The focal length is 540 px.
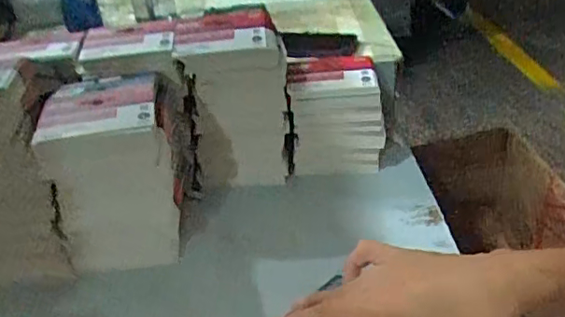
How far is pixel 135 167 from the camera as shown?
1.558ft

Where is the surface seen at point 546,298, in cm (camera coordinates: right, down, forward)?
(14.4, 7.7, 29.2)

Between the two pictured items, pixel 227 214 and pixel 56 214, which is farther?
pixel 227 214

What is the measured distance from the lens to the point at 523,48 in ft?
2.972

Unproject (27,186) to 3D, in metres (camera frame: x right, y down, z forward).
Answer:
(-0.224, 0.024, 0.471)

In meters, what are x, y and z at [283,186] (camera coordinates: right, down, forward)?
(0.001, 0.032, 0.625)

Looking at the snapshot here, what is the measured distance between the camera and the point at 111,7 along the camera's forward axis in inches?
38.96

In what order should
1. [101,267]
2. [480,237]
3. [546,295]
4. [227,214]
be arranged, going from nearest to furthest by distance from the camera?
[546,295] < [101,267] < [227,214] < [480,237]

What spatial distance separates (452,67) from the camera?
929 mm

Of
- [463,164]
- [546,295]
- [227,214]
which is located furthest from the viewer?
[463,164]

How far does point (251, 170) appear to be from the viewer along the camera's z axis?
2.022 feet

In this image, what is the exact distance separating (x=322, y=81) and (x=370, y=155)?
0.103 meters

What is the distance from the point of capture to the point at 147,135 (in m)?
0.452

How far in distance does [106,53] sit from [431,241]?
383mm

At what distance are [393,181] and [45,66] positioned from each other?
0.397 m

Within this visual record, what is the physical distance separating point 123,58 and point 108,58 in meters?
0.015

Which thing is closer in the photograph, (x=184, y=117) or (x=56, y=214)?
(x=56, y=214)

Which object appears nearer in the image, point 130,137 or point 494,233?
point 130,137

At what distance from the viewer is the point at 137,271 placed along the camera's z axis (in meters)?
0.517

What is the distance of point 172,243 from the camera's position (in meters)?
0.525

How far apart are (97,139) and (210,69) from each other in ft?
0.523

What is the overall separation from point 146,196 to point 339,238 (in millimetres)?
195

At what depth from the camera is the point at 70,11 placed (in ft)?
2.935
